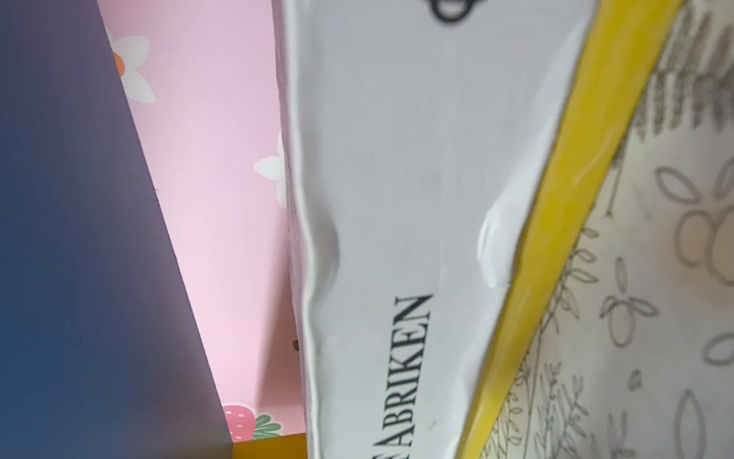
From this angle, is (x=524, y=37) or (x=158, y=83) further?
(x=158, y=83)

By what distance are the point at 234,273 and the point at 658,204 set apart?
0.467 meters

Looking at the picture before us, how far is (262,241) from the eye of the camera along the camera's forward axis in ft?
1.592

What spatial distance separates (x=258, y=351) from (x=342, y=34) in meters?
0.510

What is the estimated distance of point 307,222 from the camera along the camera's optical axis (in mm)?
72

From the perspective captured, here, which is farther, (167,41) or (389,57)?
(167,41)

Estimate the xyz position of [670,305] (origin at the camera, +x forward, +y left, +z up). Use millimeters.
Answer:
(56, -39, -9)

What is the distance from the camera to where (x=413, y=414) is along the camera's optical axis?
9.7 centimetres

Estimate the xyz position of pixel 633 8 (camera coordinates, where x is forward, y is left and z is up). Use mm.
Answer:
(60, -34, 26)

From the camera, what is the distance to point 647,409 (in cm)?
6.0

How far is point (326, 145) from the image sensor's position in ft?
0.216

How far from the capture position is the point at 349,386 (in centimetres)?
8.9

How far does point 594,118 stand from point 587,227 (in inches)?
0.68

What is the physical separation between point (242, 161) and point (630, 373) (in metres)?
0.422

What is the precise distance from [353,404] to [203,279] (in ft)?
1.399

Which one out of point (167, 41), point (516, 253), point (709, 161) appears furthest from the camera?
point (167, 41)

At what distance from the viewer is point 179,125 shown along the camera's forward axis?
17.15 inches

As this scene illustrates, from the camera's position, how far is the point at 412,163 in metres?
0.068

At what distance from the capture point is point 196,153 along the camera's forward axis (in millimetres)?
445

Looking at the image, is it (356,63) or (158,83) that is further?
(158,83)

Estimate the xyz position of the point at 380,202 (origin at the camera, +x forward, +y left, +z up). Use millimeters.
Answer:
(71, -2, 3)

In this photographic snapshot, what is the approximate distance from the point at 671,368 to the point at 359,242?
4.6 centimetres

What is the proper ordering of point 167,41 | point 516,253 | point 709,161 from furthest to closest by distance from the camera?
point 167,41, point 516,253, point 709,161
